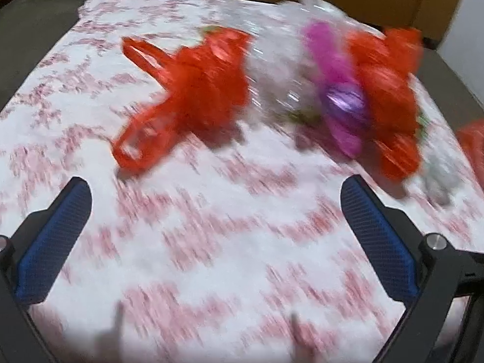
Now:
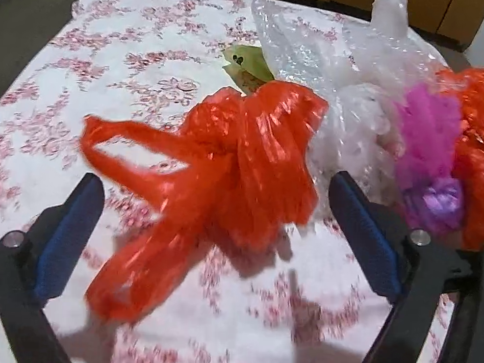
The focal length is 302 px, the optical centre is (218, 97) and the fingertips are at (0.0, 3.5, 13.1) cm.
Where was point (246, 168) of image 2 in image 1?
[207, 67]
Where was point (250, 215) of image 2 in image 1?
[211, 97]
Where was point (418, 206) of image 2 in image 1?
[328, 103]
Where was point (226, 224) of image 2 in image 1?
[199, 115]
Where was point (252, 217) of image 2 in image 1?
[212, 94]
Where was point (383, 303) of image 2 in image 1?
[314, 173]
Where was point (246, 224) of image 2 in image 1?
[210, 106]
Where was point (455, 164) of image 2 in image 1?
[353, 76]
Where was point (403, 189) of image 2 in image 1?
[317, 95]
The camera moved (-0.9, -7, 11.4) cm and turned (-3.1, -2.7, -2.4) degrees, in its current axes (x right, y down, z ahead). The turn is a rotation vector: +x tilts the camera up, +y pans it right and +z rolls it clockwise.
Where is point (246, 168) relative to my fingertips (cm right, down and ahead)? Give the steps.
In image 1: (207, 67)
Lens distortion: small
Without the rotation = (207, 67) rotated by (3.1, 2.7, 2.4) degrees = (223, 50)
Parallax in y = 50 − 168 = -118 px
Pixels from centre = 50 − 97 = -47 px
Depth = (focal length × move down − pixels from centre × move ahead) / parallax = (302 × (-7) − (-47) × 11.4) / (-118) = (-2114 − (-535.8)) / (-118) = -1578.2 / (-118) = 13.4 cm
Right of the camera = (x − centre x) × depth / focal length = (246 − 218) × 13.4 / 302 = 1.2 cm
Down from the camera = (y − centre y) × depth / focal length = (168 − 97) × 13.4 / 302 = 3.2 cm
Offset = (right, down, depth) − fingertips = (1.2, 3.2, 13.4) − (0.0, 3.5, 13.1) = (1.2, -0.3, 0.3) cm
Between the fingers? yes
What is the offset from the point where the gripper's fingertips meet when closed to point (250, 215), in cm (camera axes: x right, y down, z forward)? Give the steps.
In image 1: (211, 97)
Lens distortion: small
Without the rotation = (211, 97) rotated by (3.1, 2.7, 2.4) degrees = (226, 81)
Parallax in y = 81 − 215 = -134 px
Pixels from centre = 81 − 97 = -16 px
Depth = (focal length × move down − pixels from centre × move ahead) / parallax = (302 × (-7) − (-16) × 11.4) / (-134) = (-2114 − (-182.4)) / (-134) = -1931.6 / (-134) = 14.4 cm
Right of the camera ≈ 1.6 cm
Down from the camera ≈ 6.0 cm
Offset = (right, down, depth) − fingertips = (1.6, 6.0, 14.4) − (0.0, 3.5, 13.1) = (1.6, 2.5, 1.3) cm
Between the fingers? no
